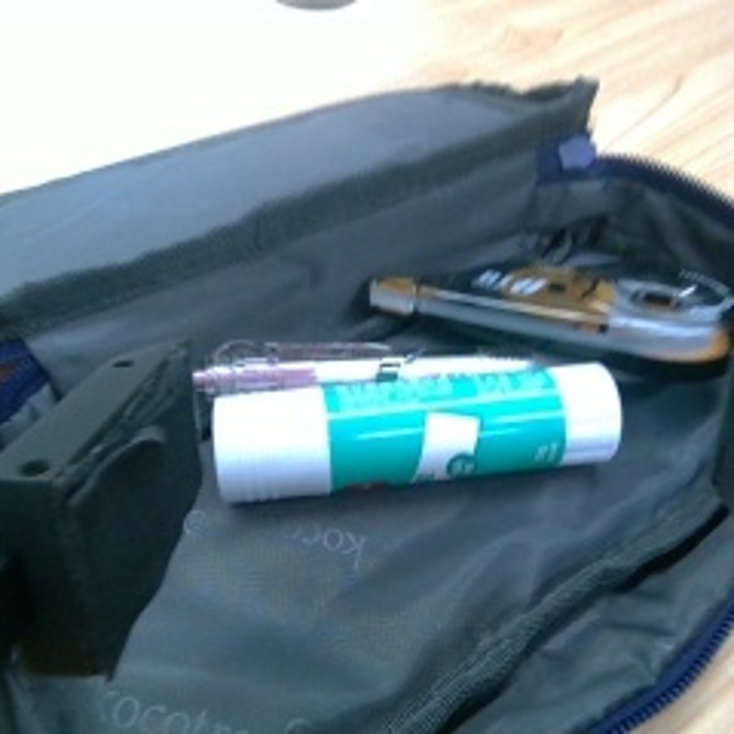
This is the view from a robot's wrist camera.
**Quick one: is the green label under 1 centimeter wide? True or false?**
False

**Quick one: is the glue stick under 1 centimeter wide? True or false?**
False

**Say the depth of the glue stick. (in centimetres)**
Looks like 15 centimeters.

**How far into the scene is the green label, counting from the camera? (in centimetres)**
About 16 centimeters.

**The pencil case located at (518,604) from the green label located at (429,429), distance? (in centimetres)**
My estimate is 4 centimeters.

